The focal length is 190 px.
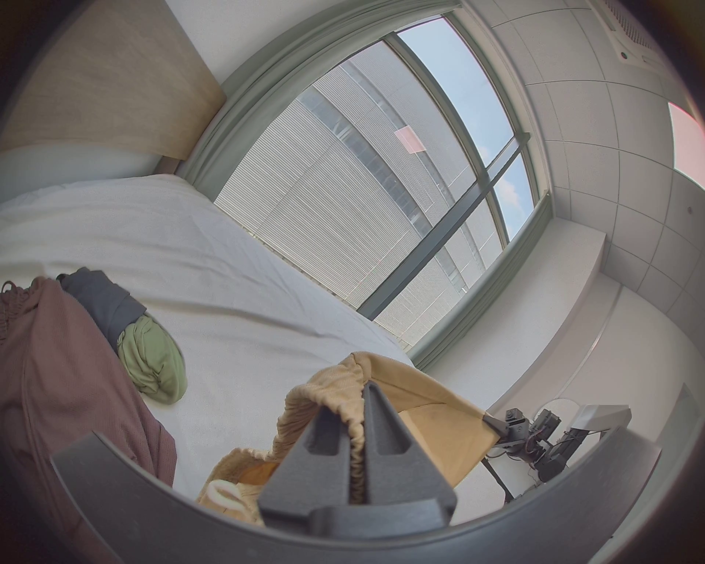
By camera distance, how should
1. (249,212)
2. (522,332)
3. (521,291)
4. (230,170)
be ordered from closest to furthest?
(230,170)
(249,212)
(522,332)
(521,291)

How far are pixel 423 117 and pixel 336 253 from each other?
1226 mm

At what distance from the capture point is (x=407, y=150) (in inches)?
46.07

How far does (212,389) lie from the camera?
0.249 metres

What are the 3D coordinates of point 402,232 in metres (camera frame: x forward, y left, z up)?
(1.448, -0.397, 0.391)

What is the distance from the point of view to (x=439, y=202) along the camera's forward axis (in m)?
1.439

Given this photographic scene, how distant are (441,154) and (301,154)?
3.537 ft

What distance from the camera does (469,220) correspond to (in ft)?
4.981

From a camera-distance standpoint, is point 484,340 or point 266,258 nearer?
point 266,258

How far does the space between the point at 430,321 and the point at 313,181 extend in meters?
1.640

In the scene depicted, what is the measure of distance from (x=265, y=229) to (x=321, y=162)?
21.24 inches

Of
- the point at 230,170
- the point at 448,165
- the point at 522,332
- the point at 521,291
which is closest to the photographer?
the point at 230,170

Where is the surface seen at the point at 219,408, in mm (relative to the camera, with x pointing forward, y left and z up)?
(232, 214, -204)

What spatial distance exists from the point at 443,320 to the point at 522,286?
1090mm

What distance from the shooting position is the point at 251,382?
0.324 metres

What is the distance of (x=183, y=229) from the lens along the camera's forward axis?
48.3cm

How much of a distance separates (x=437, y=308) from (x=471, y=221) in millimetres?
901

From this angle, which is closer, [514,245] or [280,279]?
[280,279]

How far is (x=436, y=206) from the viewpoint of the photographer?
4.757ft

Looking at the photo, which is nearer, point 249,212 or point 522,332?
point 249,212

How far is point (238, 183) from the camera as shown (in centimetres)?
93.1

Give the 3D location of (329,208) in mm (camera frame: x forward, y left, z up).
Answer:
(1191, 147, 479)

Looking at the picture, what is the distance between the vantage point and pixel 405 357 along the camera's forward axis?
4.448 feet
